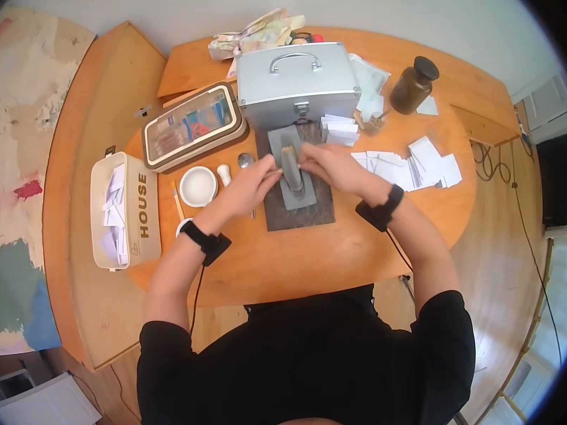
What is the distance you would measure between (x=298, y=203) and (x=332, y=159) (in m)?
0.115

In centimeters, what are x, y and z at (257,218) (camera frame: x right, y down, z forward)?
(-6.0, 1.5, 50.9)

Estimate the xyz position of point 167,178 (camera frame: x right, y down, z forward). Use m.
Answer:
(-0.321, -0.095, 0.543)

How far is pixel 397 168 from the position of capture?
0.440 m

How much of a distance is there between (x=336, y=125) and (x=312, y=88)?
10.8cm

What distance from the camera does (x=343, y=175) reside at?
331mm

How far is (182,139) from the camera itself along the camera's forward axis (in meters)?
0.485

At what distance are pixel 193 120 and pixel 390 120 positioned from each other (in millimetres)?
502

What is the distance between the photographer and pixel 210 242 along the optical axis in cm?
40.8

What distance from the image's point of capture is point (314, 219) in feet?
1.516

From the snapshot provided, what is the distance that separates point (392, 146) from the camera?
0.490 metres

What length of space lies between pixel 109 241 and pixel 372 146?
724 millimetres

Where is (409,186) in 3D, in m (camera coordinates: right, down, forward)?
(0.313, -0.064, 0.473)

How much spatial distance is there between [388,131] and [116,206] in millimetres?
719

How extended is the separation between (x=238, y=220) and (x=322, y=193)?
20.4 centimetres

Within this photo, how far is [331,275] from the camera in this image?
497 mm

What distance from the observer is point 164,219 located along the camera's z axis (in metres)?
0.536

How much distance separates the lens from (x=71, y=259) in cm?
45.1
